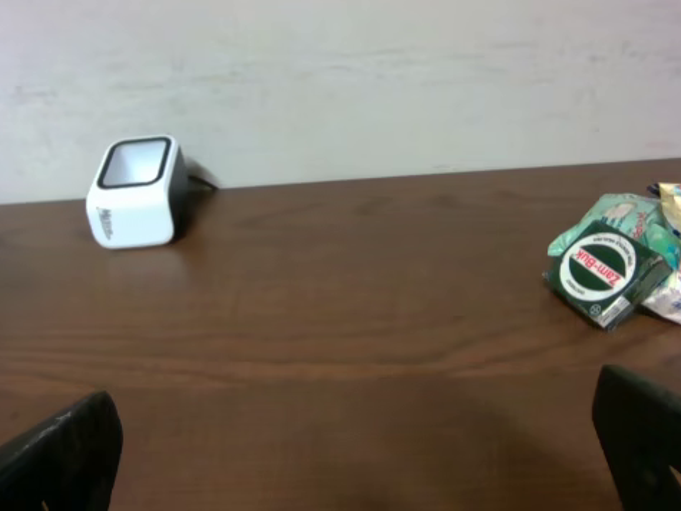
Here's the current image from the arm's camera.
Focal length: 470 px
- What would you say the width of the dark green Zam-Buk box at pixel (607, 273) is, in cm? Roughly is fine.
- 6 cm
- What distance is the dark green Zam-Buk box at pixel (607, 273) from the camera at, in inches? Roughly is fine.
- 13 in
